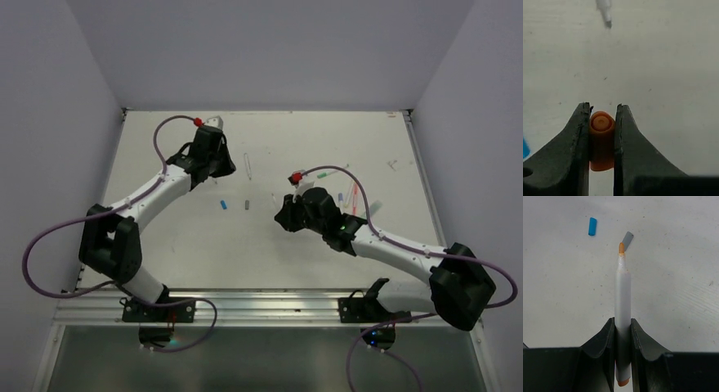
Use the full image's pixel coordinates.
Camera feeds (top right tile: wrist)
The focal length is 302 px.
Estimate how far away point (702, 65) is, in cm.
33.3
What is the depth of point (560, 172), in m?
0.071
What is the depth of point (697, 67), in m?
0.331
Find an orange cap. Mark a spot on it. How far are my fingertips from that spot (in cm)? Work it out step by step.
Where the fingertips would meet: at (609, 107), depth: about 14.8 cm
Orange cap: at (602, 137), depth: about 12.5 cm
Forward = object depth - fingertip depth = 12.5 - 14.8 = -2.3 cm
Right of the fingertips: about -0.2 cm
Down from the fingertips: about 0.9 cm
Straight-line distance = sqrt(forward^2 + right^2 + down^2) = sqrt((-2.3)^2 + (-0.2)^2 + 0.9^2) = 2.5 cm
